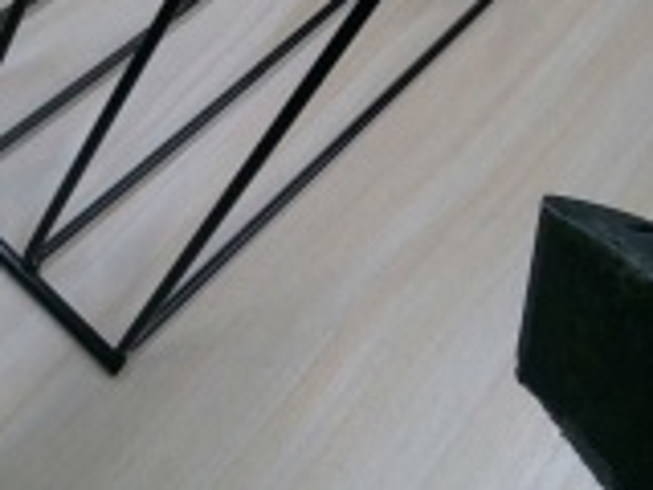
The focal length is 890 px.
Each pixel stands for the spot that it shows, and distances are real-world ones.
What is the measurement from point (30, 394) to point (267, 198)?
0.279ft

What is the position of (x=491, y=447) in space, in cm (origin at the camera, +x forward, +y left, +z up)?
(24.0, -4.0, -5.1)

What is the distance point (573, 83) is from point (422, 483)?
14.4 centimetres

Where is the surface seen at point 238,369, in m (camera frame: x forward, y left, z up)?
(0.226, 0.023, -0.031)

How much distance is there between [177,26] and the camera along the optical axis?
0.868 feet

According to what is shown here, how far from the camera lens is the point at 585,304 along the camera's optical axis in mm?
95

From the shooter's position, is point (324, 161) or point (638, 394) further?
point (324, 161)

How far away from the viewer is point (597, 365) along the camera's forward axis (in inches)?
3.69

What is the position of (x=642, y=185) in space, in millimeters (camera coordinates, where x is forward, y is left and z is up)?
(292, -94, 19)

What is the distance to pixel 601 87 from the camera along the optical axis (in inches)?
12.02

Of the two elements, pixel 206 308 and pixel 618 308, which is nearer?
pixel 618 308

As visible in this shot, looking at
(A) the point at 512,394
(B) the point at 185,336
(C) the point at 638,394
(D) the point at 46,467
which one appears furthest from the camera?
(A) the point at 512,394

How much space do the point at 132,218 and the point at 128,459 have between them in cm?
6.4

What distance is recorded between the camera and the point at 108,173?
0.237m

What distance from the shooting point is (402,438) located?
0.765 ft

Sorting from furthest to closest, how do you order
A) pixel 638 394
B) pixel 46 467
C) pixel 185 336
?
pixel 185 336, pixel 46 467, pixel 638 394

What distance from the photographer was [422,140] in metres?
0.274

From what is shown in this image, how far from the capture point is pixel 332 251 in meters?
0.249

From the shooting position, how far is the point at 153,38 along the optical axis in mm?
173

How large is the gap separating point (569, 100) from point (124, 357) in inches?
6.64

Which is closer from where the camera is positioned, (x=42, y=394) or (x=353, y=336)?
(x=42, y=394)

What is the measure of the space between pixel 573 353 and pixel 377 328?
0.483 feet
